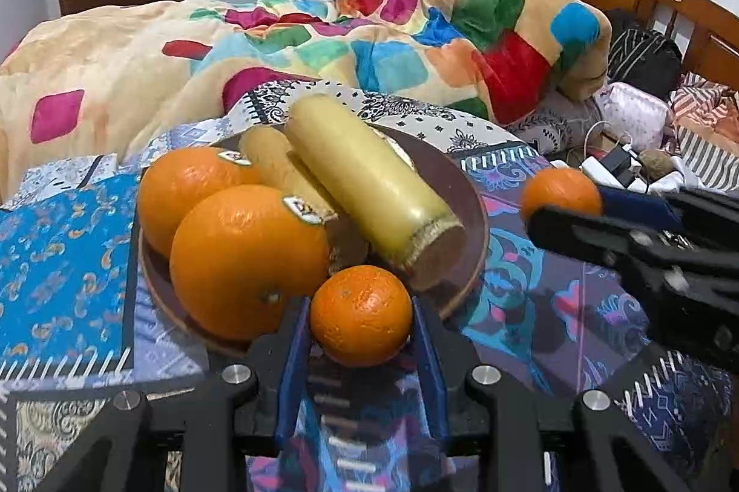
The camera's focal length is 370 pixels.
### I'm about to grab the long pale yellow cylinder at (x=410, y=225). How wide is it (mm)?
34

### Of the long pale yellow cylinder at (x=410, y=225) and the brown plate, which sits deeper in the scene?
brown plate

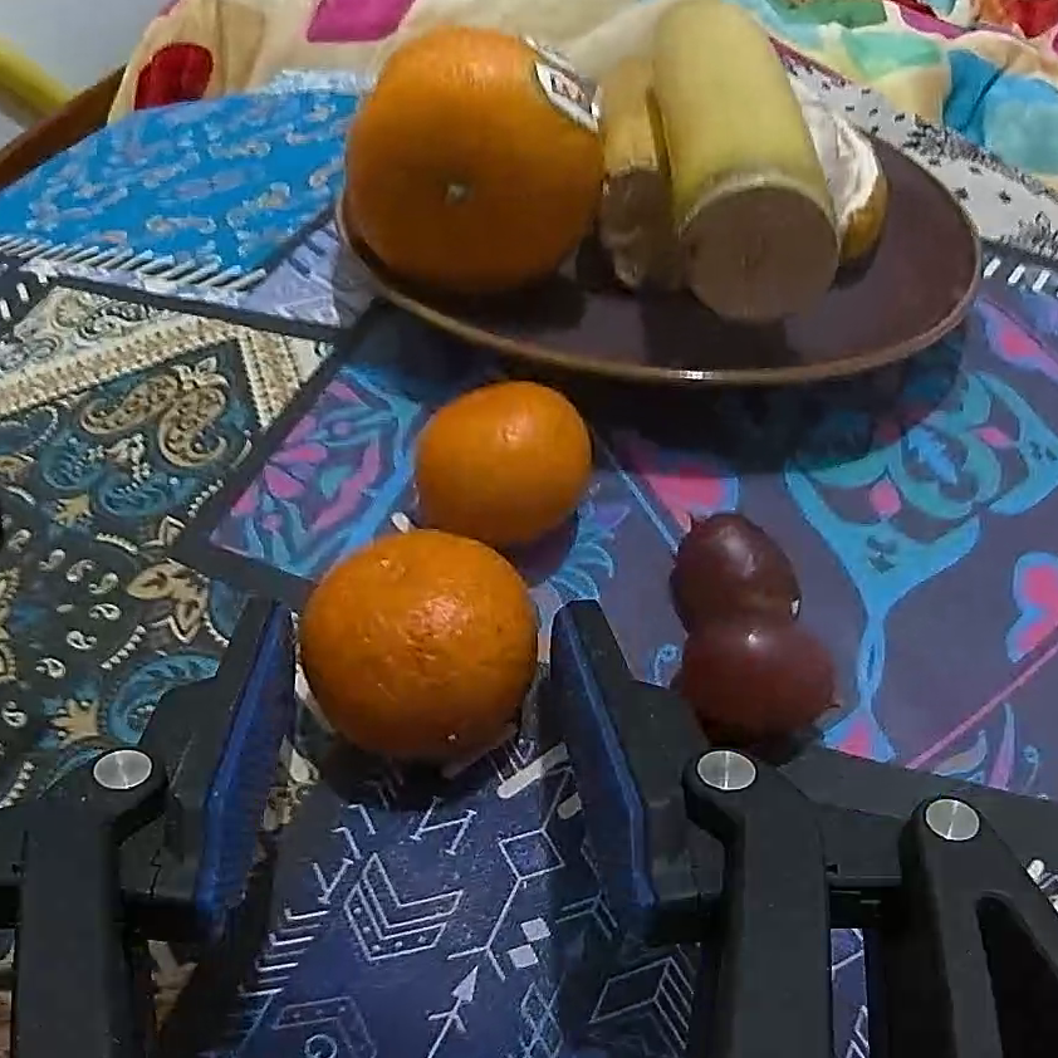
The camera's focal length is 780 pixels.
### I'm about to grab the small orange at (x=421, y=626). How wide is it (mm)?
35

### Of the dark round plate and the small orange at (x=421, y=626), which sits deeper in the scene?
dark round plate

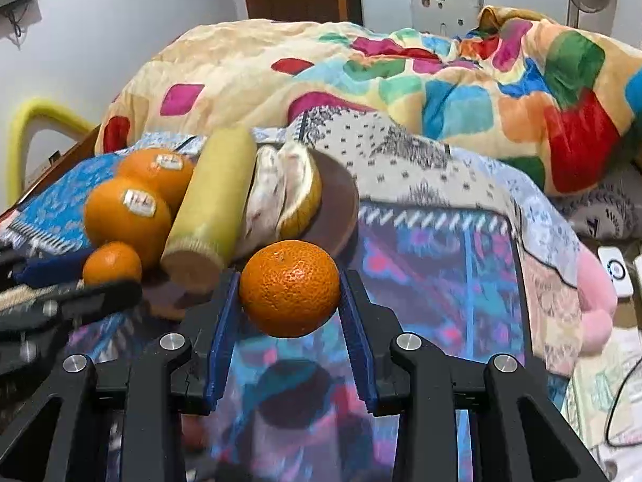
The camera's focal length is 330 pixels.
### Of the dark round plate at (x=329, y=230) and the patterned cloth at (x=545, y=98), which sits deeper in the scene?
patterned cloth

